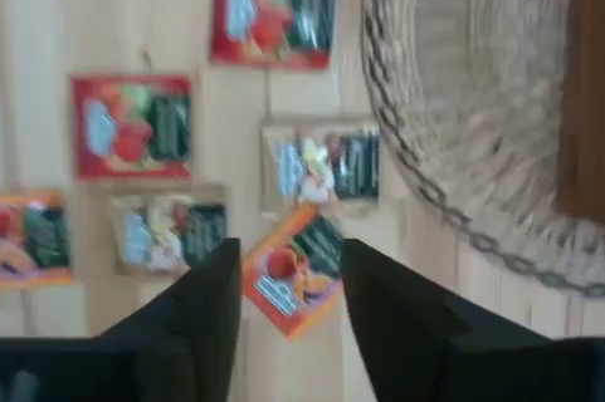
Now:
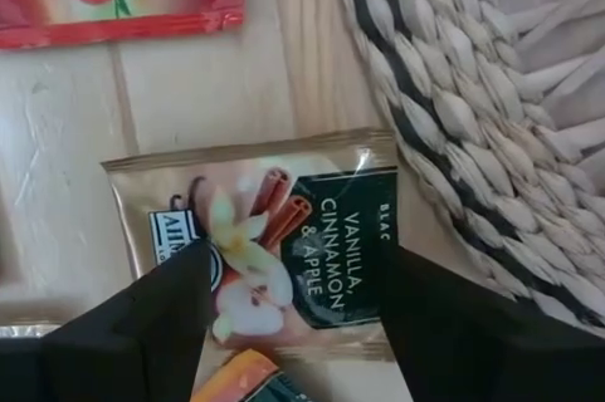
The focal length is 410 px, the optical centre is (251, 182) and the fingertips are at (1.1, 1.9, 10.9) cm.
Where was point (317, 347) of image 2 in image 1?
[339, 210]
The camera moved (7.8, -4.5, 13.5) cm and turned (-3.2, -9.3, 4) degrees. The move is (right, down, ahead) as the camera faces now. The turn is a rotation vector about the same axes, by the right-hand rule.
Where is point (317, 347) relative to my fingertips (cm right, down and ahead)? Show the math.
Match in image 1: (339, 210)
Lens distortion: small
Corrected for the turn = (339, 210) rotated by (3.2, 9.3, -4) degrees = (413, 179)
Disparity in y = 179 − 347 = -168 px
Pixels from centre = 179 − 182 = -3 px
Depth = (focal length × move down − pixels from centre × move ahead) ÷ disparity = (410 × (-4.5) − (-3) × 13.5) ÷ (-168) = (-1845 − (-40.5)) ÷ (-168) = -1804.5 ÷ (-168) = 10.7 cm
Right of the camera = (x − centre x) × depth ÷ focal length = (317 − 251) × 10.7 ÷ 410 = 1.7 cm
Down from the camera = (y − centre y) × depth ÷ focal length = (347 − 182) × 10.7 ÷ 410 = 4.3 cm
From the fingertips = (right, down, depth) − fingertips = (1.7, 4.3, 10.7) − (1.1, 1.9, 10.9) = (0.6, 2.4, -0.2) cm
Would closing now pinch that exact spot? no
